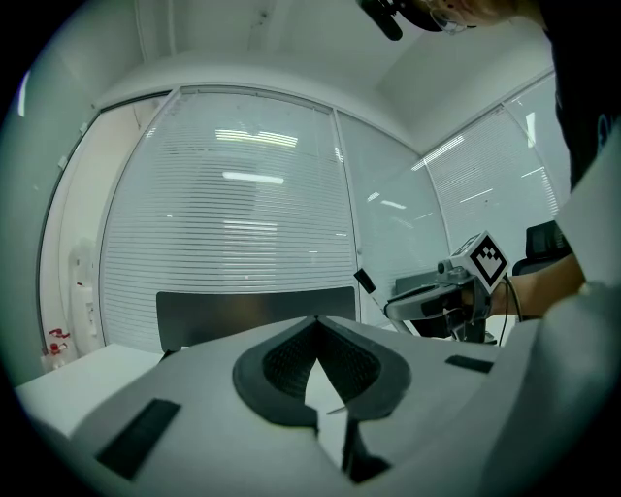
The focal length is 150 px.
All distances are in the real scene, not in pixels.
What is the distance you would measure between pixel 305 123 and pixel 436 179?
1.538 m

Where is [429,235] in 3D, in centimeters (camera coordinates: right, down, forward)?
(100.3, -8.5, 106.4)

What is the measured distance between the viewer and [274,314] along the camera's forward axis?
1.635 ft

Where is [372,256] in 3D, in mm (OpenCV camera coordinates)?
(322, 62, 760)

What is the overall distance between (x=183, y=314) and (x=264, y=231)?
43.8 cm

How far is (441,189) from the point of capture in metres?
1.251

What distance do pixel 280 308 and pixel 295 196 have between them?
496mm

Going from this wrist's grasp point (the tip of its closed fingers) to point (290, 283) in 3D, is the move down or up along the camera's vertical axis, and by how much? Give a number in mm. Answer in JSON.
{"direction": "down", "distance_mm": 104}

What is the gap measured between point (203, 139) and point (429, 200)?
6.111ft

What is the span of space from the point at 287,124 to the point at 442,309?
1103 millimetres

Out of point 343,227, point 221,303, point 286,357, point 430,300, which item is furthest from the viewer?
point 343,227

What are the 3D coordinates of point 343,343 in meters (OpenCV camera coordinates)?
(0.017, 0.055, 0.072)

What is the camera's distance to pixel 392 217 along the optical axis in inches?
35.37

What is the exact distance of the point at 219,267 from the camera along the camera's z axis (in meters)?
0.495

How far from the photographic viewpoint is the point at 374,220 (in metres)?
0.821

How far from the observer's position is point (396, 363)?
0.143 ft

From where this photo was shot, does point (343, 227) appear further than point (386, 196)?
No

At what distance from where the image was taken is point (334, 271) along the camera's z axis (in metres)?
0.664

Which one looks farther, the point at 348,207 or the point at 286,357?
the point at 348,207

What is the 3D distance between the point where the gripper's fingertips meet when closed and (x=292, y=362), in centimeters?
4.6

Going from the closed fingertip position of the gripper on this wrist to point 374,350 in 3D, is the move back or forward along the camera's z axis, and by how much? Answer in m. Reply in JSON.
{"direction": "back", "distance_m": 0.055}

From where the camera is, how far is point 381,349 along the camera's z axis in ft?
0.178

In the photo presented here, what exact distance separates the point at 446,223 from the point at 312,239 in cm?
155.7

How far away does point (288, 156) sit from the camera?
0.712 metres

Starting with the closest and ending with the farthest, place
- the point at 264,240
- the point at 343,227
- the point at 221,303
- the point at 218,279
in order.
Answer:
the point at 221,303
the point at 218,279
the point at 264,240
the point at 343,227

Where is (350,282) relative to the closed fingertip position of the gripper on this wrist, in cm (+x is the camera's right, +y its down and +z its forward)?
(17.6, 12.9, 57.3)

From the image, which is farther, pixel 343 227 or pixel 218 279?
pixel 343 227
